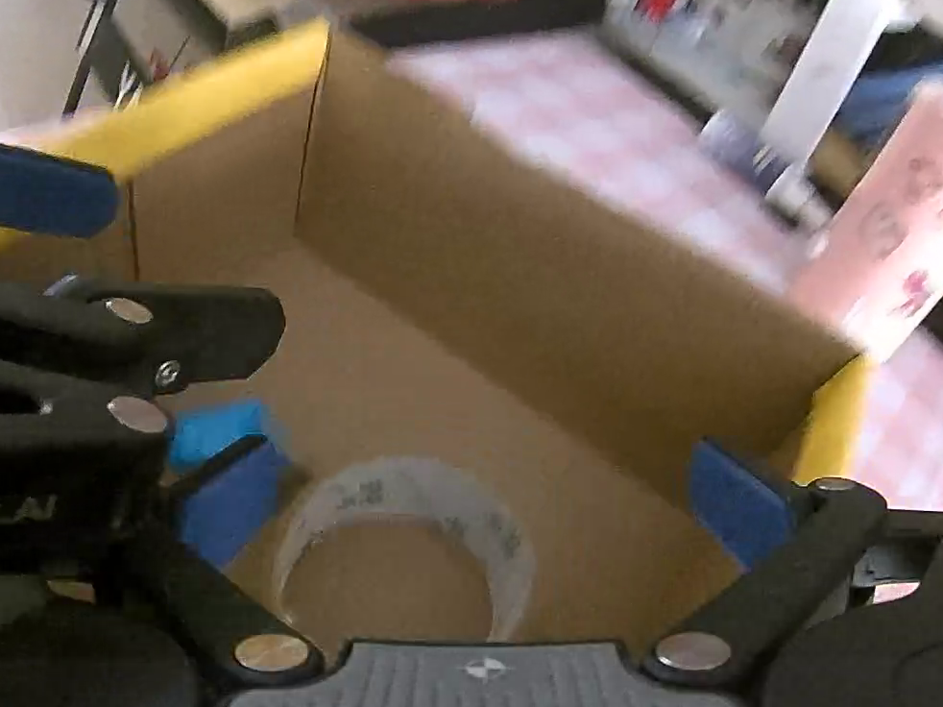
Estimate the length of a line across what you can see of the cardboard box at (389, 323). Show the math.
True size ~ 14.4 cm
Opposite edges: (299, 464), (502, 148)
Size in the image = sqrt((502 - 299)**2 + (464 - 148)**2) = 376 px
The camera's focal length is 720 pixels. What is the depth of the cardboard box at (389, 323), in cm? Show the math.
Depth = focal length * true size / size in the image = 720 * 14.4 / 376 = 27.6 cm
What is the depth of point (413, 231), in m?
0.293
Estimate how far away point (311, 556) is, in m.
0.241
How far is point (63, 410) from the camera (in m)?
0.063
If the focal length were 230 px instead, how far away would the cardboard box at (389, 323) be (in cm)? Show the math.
Depth = focal length * true size / size in the image = 230 * 14.4 / 376 = 8.8 cm
